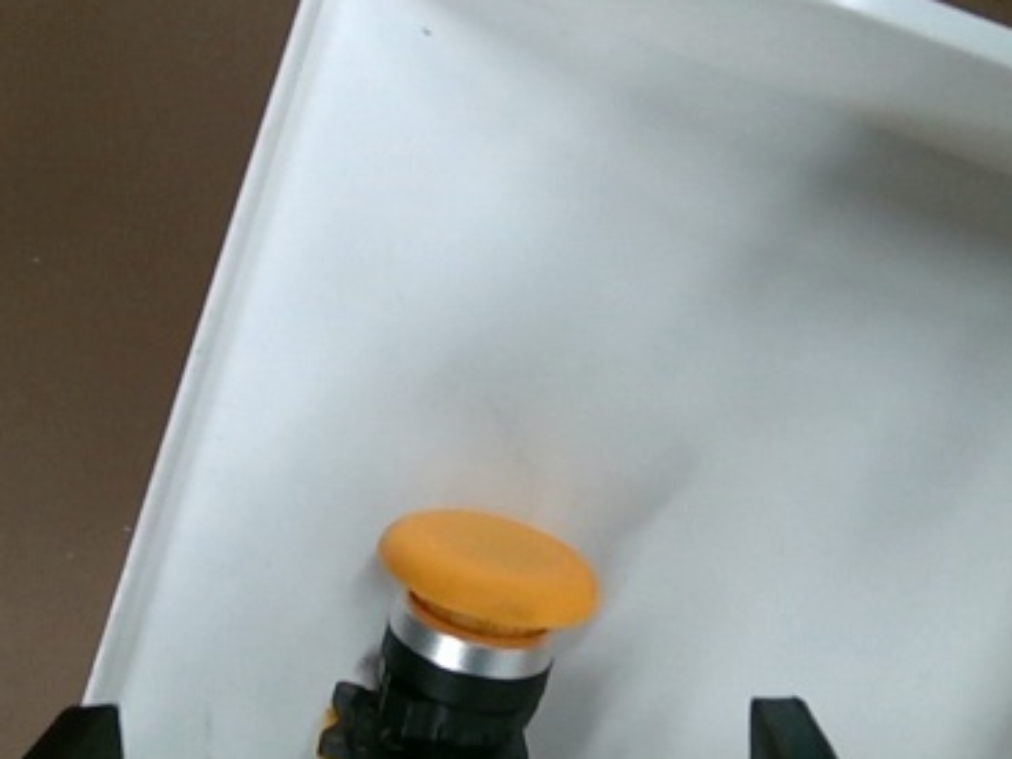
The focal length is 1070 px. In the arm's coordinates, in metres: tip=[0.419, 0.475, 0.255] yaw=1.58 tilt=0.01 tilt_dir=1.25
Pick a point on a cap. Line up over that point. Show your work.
Cap: at (488, 576)
Going straight down, the gripper lands at: (438, 702)
Error right in the picture: about 0.009 m
Error up in the picture: about 0.021 m
Picture right, in the arm's axes = (cos(yaw), sin(yaw)) = (cos(1.58), sin(1.58)) = (-0.009, 1.000)
Picture up, in the arm's axes = (-sin(yaw), cos(yaw)) = (-1.000, -0.009)
Move = error right * picture right + error up * picture up = 0.009 * (-0.009, 1.000) + 0.021 * (-1.000, -0.009) = (-0.021, 0.009) m
Goal = tip + move = (0.419, 0.475) + (-0.021, 0.009) = (0.398, 0.484) m
Distance to move = sqrt((-0.021)^2 + 0.009^2) = 0.023 m
Lined up already (within 0.02 m)? 0.023 >= 0.02, so no
